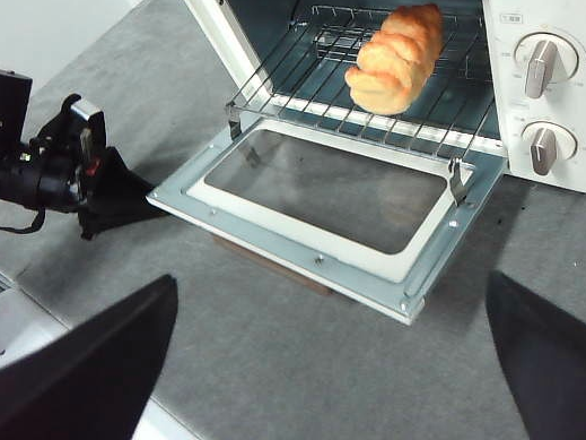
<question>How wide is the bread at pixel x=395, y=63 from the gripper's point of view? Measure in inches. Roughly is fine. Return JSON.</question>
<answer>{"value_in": 2}</answer>
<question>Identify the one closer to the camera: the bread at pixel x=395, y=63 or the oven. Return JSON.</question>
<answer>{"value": "bread"}</answer>
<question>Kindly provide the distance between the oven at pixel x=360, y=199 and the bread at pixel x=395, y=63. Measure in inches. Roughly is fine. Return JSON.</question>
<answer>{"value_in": 6}</answer>
